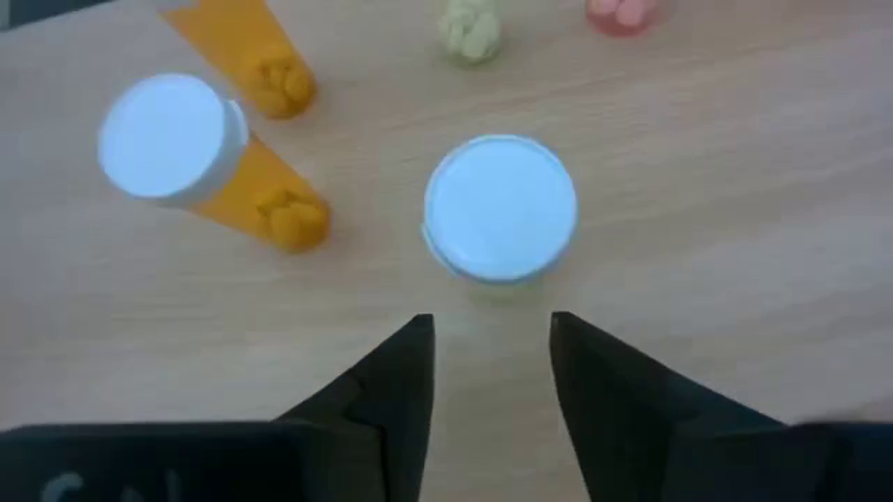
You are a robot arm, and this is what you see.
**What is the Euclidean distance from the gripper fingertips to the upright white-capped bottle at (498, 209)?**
Estimated at 4.2 cm.

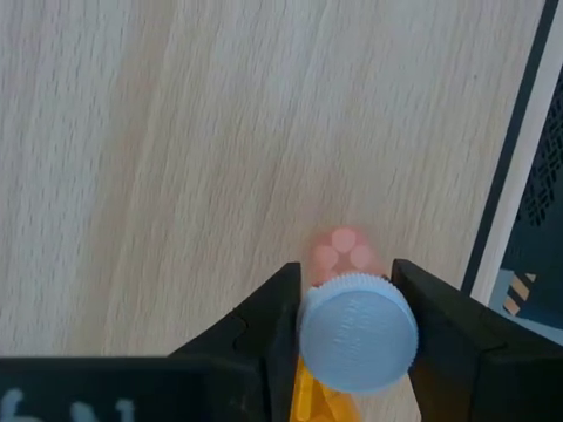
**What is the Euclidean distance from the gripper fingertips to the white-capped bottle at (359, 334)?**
Estimated at 3.1 cm.

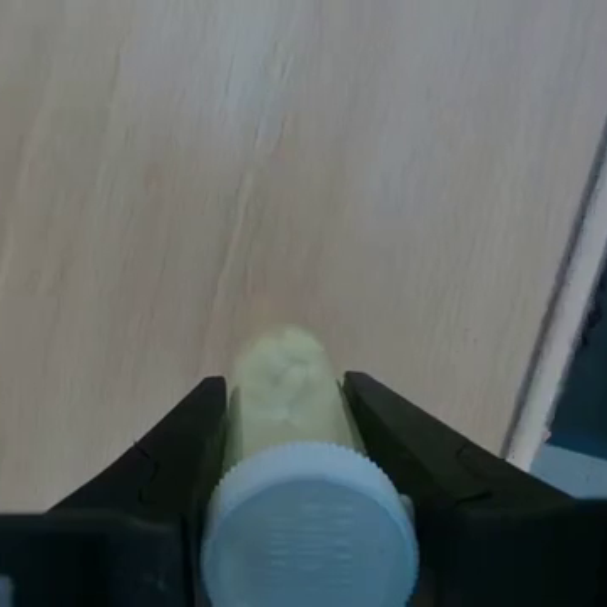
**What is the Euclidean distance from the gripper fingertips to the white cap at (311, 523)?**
Estimated at 5.0 cm.

